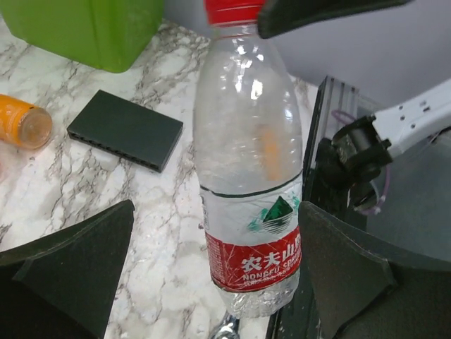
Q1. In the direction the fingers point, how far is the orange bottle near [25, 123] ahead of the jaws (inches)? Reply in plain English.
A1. Projected onto the approach axis, the distance from the fingertips to the orange bottle near [25, 123] comes to 8.5 in.

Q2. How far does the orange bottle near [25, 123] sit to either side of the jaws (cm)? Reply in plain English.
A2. The horizontal offset in the image from the tool tip to the orange bottle near [25, 123] is 27.6 cm to the left.

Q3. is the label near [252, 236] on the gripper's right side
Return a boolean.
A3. true

